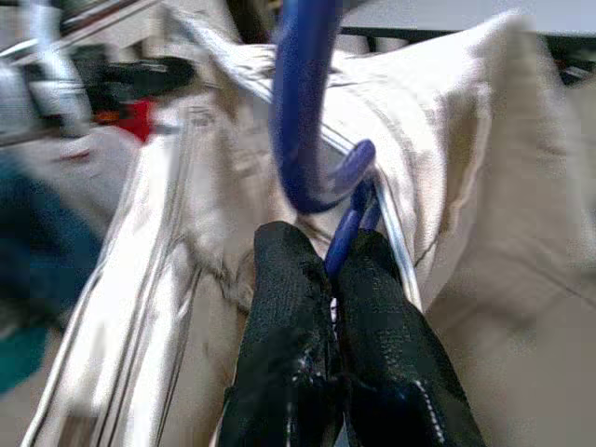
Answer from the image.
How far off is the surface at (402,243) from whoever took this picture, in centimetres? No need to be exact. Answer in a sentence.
The z-distance from the camera to the surface at (402,243) is 9 centimeters.
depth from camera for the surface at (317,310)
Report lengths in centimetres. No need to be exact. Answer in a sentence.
The distance from the camera to the surface at (317,310) is 7 centimeters.
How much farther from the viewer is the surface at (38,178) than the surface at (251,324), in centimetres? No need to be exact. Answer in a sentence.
The depth gap between the surface at (251,324) and the farther surface at (38,178) is 78 centimeters.
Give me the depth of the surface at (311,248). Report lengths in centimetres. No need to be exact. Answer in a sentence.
In camera coordinates, the surface at (311,248) has a depth of 9 centimeters.
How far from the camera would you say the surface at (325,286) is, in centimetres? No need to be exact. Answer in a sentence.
The surface at (325,286) has a depth from the camera of 7 centimeters.
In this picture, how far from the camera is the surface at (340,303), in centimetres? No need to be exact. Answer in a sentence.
The surface at (340,303) appears at a camera distance of 7 centimeters.
